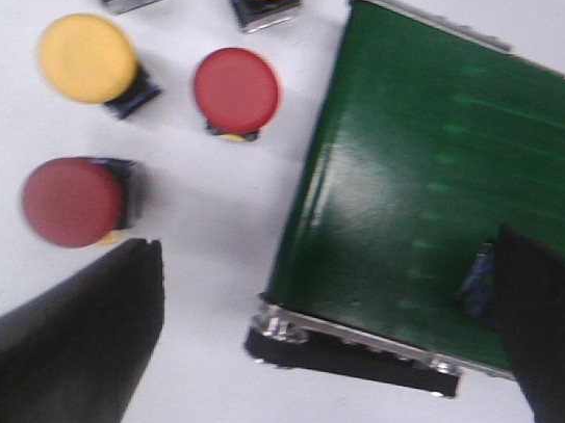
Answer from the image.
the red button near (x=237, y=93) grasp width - 1.4 inches
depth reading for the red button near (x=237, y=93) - 8.8 inches
